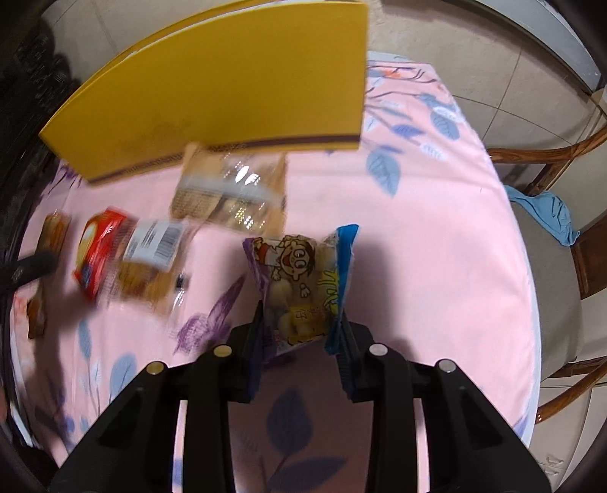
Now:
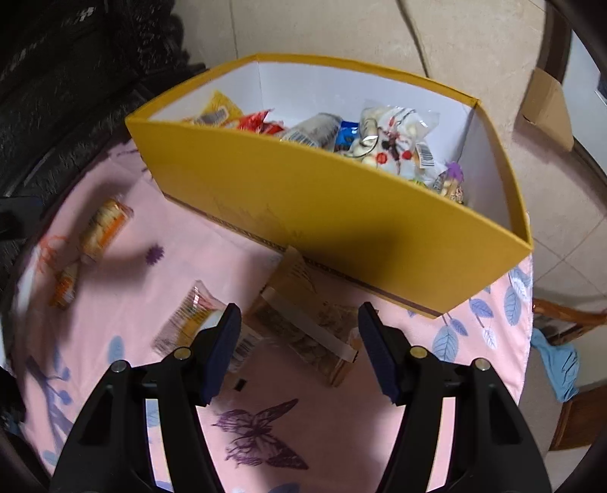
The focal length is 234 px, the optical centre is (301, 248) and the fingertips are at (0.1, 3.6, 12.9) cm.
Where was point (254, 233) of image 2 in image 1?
[160, 157]
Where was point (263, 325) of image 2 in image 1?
[180, 216]
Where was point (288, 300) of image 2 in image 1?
[195, 175]
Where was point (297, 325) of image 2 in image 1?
[208, 191]
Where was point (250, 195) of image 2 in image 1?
[139, 113]
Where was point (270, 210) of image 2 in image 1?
[158, 115]
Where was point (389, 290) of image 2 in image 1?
[296, 133]
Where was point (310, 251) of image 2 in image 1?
[207, 134]
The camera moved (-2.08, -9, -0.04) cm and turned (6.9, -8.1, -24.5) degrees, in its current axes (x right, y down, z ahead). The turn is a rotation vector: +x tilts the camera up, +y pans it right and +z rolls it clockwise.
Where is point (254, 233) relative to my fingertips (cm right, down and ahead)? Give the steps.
Same point in image 1: (160, 157)
Lens distortion: too large to triangulate
Depth by eye: about 19.8 cm
Right of the camera = (x - centre x) * depth / focal length = (254 - 301) * 19.8 / 234 = -4.0 cm
Down from the camera = (y - centre y) * depth / focal length = (233 - 248) * 19.8 / 234 = -1.3 cm
Offset = (right, down, depth) - fingertips = (-4.0, -1.3, 19.8) - (0.1, 3.6, 12.9) = (-4.1, -4.9, 6.9) cm
Between the fingers? no
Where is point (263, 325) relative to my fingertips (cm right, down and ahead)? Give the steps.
Same point in image 1: (180, 216)
Lens distortion: too large to triangulate
Depth by eye: about 16.0 cm
Right of the camera: about -2.7 cm
Down from the camera: about 5.5 cm
Offset = (right, down, depth) - fingertips = (-2.7, 5.5, 16.0) - (0.1, 3.6, 12.9) = (-2.8, 1.9, 3.1) cm
Between the fingers? no
